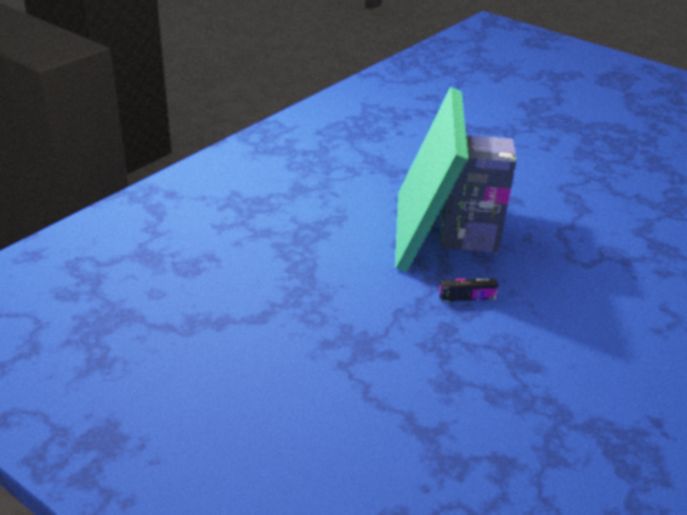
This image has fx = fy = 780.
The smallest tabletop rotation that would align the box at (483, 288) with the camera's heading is 81°.
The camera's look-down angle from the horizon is 37°.
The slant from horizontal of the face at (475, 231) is 90°.
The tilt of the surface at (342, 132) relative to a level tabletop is 0°.
